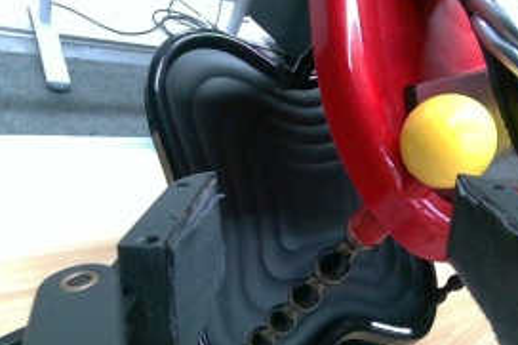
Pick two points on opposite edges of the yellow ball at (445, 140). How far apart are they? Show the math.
Actual size ≈ 3.1 cm
Endpoints: (405, 159), (493, 118)
Size in the image = √((493 - 405)² + (159 - 118)²) = 97 px
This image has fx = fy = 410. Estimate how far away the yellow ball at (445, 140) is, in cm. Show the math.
Distance = focal length · actual size / size in the image = 410 · 3.1 / 97 = 13.1 cm
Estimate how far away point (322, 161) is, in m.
0.404
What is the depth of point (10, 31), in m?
1.435
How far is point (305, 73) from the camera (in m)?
0.402
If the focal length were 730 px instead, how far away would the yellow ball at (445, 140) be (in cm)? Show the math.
Distance = focal length · actual size / size in the image = 730 · 3.1 / 97 = 23.3 cm
